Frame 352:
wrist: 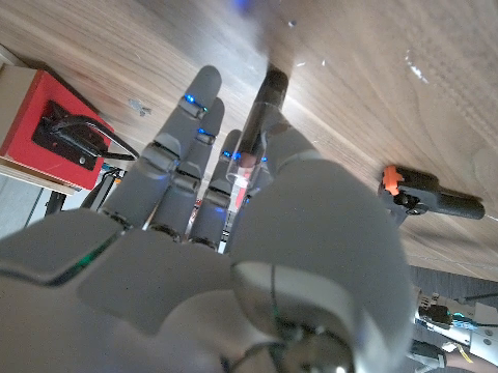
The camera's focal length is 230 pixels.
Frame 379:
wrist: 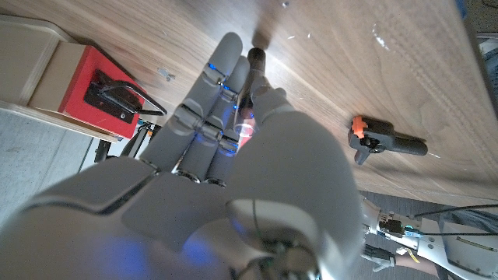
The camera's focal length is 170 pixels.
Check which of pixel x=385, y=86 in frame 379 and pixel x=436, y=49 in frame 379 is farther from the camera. My answer is pixel x=385, y=86 in frame 379.
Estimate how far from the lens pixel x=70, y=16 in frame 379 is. That's 19.5 centimeters.
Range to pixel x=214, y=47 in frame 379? 18.1 centimeters.
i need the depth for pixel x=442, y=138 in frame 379 The depth is 22.6 centimeters.
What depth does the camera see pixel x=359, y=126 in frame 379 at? Somewhere near 22.5 centimeters.
